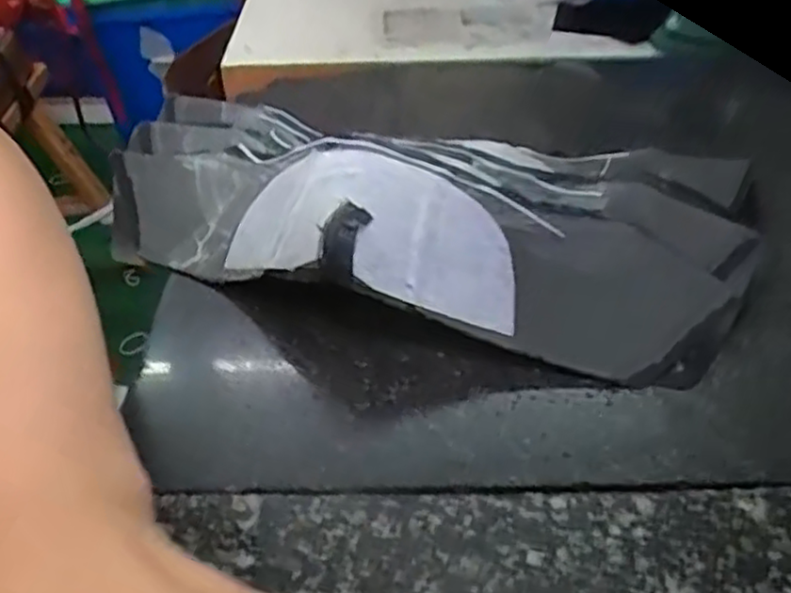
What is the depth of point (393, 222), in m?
0.304
